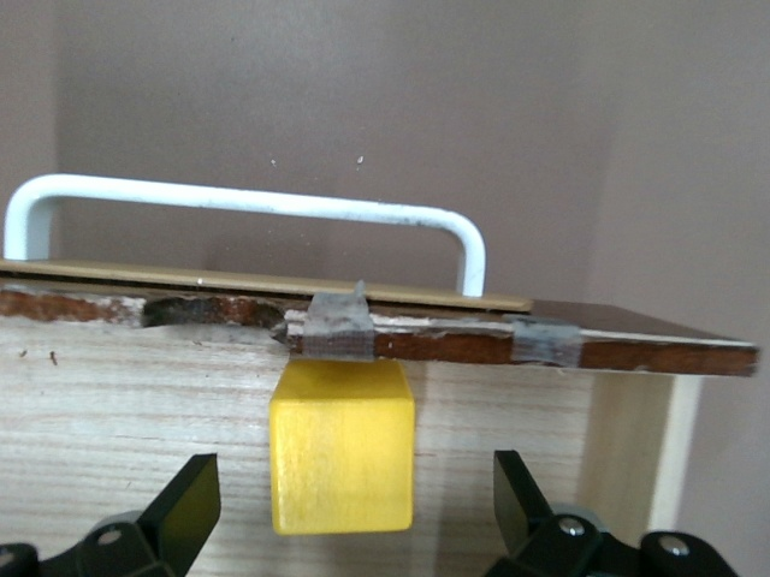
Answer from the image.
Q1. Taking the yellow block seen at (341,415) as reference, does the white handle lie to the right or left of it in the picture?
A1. left

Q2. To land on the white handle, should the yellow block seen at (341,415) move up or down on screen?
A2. up

